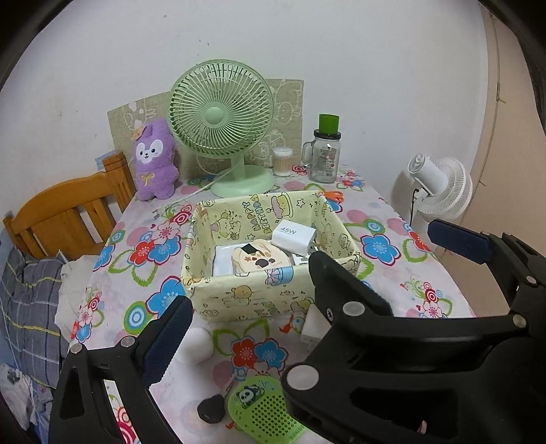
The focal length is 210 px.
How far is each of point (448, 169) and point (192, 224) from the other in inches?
34.16

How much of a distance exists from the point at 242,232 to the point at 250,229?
15 millimetres

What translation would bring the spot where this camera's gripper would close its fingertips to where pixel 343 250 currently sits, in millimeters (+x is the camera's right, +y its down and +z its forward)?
(84, -20, 117)

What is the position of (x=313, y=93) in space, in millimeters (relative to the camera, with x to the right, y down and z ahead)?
(113, -429, 507)

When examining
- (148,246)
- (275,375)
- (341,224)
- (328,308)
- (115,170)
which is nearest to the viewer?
(328,308)

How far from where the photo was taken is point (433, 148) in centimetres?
68.7

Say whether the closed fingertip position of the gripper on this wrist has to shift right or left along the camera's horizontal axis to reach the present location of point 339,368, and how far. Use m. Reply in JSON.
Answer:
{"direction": "right", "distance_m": 0.018}

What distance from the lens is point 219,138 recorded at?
361mm

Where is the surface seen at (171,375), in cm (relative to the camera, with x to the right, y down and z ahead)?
(-12.9, 17.0, 19.6)

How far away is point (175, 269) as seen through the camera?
0.327 m

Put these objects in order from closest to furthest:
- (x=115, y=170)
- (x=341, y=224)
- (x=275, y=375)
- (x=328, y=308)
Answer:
(x=328, y=308) → (x=275, y=375) → (x=341, y=224) → (x=115, y=170)

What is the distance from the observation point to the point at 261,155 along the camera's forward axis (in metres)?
0.613

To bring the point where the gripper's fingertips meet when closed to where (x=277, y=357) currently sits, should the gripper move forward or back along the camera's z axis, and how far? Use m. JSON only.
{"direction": "forward", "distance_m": 0.094}

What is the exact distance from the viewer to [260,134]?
383mm

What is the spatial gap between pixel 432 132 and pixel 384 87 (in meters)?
0.345

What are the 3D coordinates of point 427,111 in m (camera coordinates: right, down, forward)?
(0.621, -0.519, 0.570)

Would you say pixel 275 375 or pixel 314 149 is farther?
pixel 314 149

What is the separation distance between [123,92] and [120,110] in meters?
0.057

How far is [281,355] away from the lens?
8.88 inches

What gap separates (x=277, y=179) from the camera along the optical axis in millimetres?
567

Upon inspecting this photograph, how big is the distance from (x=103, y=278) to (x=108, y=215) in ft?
1.327

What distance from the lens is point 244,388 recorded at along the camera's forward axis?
18.8cm

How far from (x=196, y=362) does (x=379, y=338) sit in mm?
238

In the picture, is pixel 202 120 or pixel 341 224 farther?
pixel 202 120

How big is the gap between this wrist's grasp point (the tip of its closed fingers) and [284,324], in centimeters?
14.9

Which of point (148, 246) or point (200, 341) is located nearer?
point (200, 341)

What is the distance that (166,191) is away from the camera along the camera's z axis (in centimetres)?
50.2
